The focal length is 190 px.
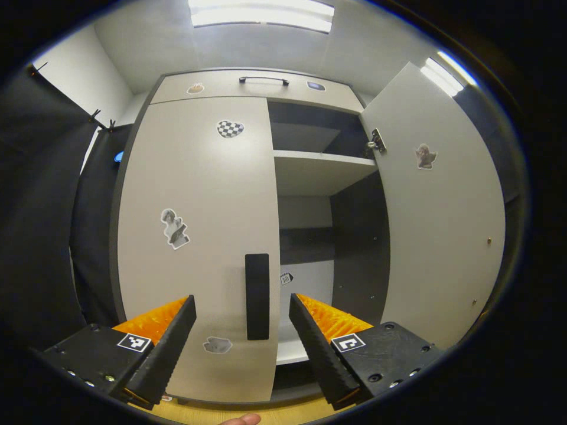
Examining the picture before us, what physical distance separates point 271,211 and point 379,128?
0.996ft

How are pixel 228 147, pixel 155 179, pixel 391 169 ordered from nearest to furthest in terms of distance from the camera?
1. pixel 155 179
2. pixel 228 147
3. pixel 391 169

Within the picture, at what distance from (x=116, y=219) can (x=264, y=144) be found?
10.24 inches

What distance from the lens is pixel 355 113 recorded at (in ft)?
1.194

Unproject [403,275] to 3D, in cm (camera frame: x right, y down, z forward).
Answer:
(23.6, 13.0, 29.0)

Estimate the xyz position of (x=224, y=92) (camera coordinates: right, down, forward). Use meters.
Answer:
(-0.103, -0.272, 0.290)

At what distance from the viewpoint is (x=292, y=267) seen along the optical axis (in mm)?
553

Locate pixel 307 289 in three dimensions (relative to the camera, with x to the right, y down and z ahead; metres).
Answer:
(0.084, 0.274, 0.551)

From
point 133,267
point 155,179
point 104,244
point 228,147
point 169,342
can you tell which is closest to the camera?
point 169,342

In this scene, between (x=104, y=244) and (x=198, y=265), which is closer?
(x=198, y=265)

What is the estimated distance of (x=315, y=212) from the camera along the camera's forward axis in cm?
58.9

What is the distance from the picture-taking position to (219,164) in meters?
0.250

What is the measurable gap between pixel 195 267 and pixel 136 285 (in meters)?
0.100

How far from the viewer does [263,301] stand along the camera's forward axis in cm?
19.6

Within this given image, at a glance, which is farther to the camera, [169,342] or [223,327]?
[223,327]

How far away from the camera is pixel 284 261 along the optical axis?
551mm

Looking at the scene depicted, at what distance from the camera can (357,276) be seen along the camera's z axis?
1.476 feet

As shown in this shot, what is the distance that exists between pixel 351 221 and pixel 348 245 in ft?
0.264

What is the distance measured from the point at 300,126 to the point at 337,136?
0.119 meters

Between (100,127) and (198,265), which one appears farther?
(100,127)

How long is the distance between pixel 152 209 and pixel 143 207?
16 mm

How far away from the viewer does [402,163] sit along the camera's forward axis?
28.9 centimetres

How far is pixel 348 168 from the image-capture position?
369 mm
